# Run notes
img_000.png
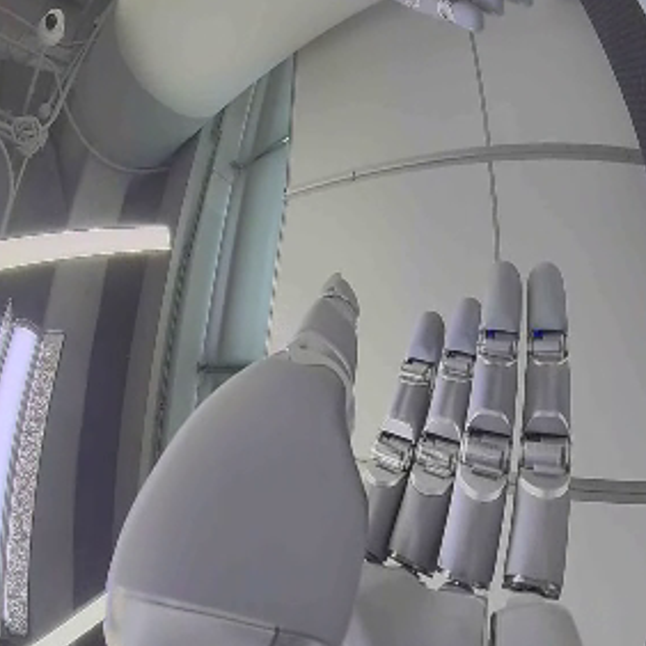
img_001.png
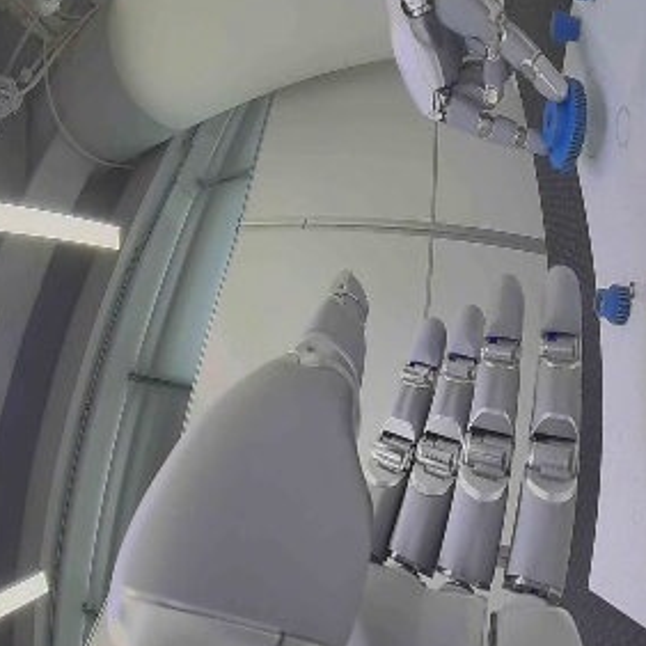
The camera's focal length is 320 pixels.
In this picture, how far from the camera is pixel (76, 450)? approximately 133 cm
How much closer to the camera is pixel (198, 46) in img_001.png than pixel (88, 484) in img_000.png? 32 cm
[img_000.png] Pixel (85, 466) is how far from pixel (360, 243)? approximately 169 cm
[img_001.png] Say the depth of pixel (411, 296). approximately 99 cm
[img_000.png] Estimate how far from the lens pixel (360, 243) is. approximately 107 cm
